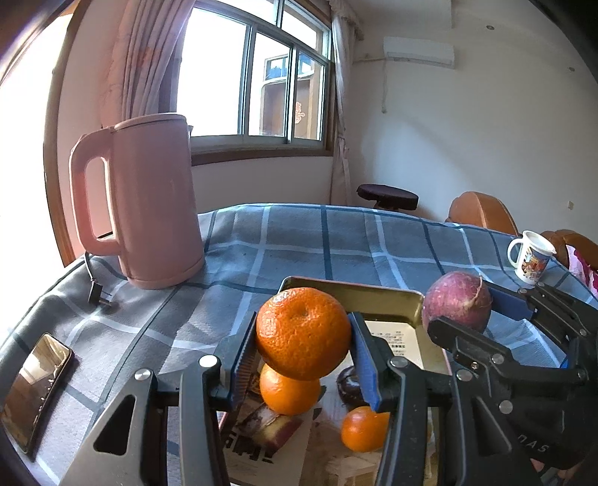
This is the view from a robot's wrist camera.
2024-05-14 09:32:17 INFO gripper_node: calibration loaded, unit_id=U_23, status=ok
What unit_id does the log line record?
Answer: The log line records the unit_id as U_23.
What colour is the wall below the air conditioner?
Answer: The wall is white.
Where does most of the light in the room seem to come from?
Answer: Daylight through the windows.
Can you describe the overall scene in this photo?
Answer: A black gripper holds an orange citrus fruit above a shallow tray on a table covered with a checked cloth. More fruit sits in the tray, and a second gripper at the right is by a round purple item. A large jug-like kettle, a phone and a mug are also on the table, with a window and a wall-mounted air conditioner behind.
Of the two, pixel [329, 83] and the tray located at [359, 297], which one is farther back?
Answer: pixel [329, 83]
